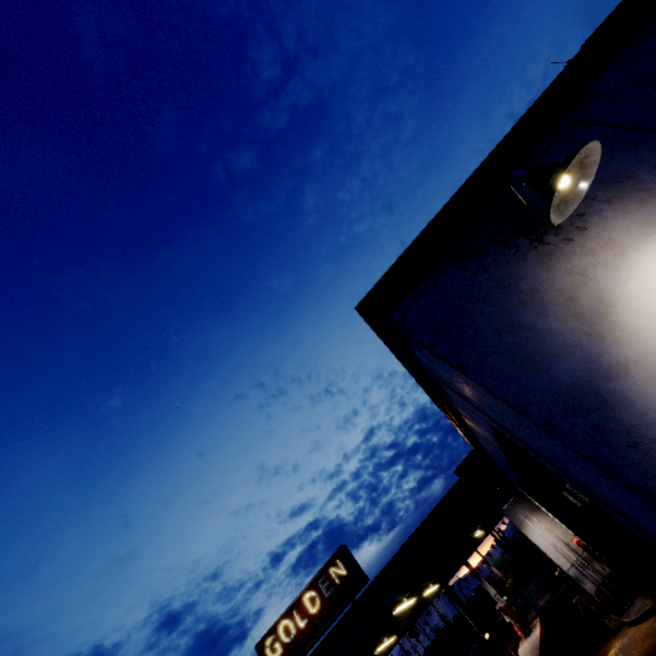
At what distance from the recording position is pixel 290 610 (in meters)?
14.4

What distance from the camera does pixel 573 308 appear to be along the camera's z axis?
2.21 metres

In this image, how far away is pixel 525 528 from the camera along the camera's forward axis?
10.5m

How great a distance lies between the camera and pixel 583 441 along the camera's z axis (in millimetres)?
1906

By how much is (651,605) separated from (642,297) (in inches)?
397

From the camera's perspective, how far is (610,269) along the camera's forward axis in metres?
2.21

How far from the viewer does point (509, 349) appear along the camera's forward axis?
2.29m

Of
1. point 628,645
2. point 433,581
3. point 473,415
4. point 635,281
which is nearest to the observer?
point 635,281

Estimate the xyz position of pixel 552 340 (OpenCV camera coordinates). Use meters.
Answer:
(1.42, 0.07, 2.19)

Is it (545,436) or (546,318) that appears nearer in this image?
(545,436)

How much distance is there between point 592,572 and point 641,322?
11202 mm

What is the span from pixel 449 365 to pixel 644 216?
1.55 metres

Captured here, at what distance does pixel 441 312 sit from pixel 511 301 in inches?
18.4

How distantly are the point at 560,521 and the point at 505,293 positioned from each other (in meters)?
9.69

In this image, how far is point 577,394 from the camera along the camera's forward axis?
2.01 metres

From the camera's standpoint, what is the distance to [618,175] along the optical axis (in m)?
2.45

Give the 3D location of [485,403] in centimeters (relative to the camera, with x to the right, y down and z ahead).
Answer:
(121, 57, 268)

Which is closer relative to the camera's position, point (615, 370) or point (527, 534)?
point (615, 370)

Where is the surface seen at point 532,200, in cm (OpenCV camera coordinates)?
(159, -98, 268)

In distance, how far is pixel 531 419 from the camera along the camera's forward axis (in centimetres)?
206

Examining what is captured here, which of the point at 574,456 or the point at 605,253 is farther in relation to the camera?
the point at 605,253

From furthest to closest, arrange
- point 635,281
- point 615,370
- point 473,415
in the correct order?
point 473,415 > point 635,281 > point 615,370

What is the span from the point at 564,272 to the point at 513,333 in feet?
1.77
